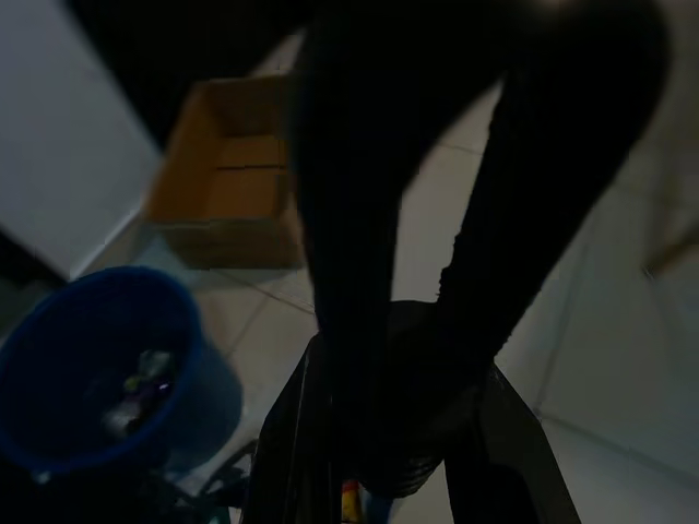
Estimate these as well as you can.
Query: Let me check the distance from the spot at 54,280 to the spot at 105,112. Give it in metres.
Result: Best guess: 0.342 m.
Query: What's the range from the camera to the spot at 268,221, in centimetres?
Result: Looks like 81.3 cm.
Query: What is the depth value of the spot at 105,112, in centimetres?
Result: 86.3 cm or so.
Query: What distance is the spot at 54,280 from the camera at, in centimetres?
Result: Around 86.1 cm.
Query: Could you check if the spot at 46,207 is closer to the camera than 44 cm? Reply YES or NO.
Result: NO
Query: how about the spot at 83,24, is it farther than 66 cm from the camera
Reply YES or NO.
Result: YES
